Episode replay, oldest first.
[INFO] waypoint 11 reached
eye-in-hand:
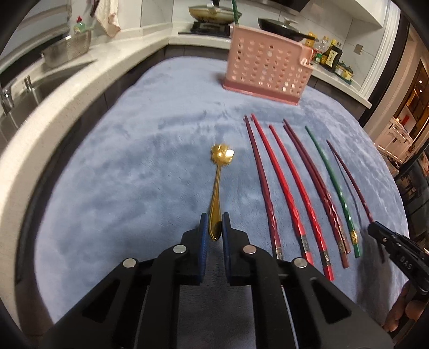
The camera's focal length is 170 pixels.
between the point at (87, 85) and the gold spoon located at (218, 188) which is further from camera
The point at (87, 85).
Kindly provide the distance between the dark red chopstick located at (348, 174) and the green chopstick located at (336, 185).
Approximately 2.2 in.
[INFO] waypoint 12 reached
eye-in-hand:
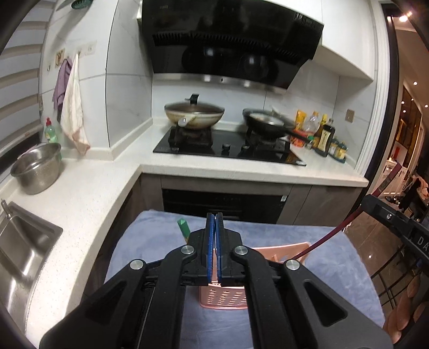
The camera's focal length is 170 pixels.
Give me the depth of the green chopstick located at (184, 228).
Approximately 5.7 in.
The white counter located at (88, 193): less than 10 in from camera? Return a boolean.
False
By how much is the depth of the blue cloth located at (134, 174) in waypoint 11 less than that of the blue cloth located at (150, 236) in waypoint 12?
9.0 in.
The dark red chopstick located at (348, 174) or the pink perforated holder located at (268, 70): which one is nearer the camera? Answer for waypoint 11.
The dark red chopstick.
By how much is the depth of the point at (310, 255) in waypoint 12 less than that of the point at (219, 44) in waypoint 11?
8.5 in.
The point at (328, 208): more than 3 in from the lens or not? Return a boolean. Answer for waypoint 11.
True
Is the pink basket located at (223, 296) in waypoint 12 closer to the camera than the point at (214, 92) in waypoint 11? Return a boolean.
True
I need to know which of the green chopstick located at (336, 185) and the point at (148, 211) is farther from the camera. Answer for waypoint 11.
The green chopstick located at (336, 185).
